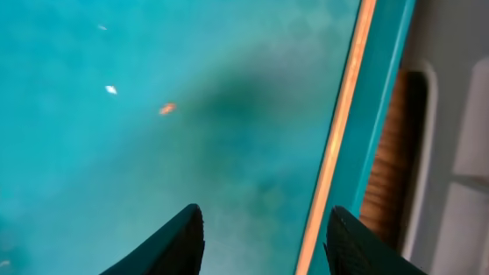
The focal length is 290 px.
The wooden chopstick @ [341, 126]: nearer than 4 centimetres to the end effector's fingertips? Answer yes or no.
No
